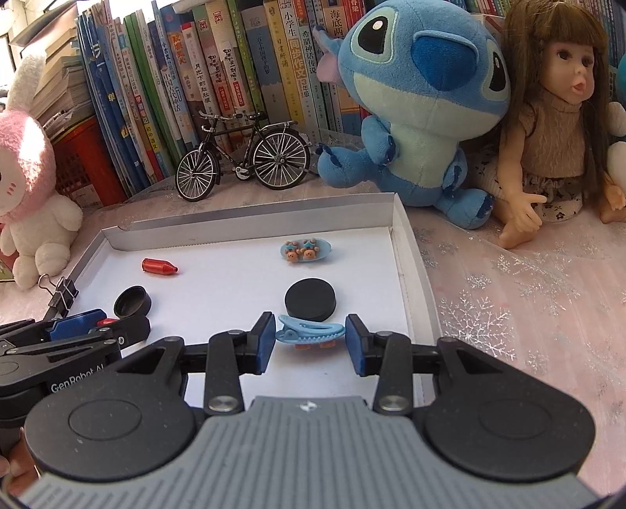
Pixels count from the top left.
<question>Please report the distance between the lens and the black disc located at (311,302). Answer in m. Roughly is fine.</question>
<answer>0.19 m</answer>
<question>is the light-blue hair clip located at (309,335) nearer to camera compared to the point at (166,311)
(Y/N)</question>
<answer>Y</answer>
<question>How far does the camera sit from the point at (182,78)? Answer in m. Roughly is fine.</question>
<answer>0.29 m</answer>
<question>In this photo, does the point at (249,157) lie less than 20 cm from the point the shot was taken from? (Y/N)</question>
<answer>N</answer>
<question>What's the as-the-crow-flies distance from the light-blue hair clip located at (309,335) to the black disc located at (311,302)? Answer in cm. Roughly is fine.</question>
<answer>4 cm</answer>
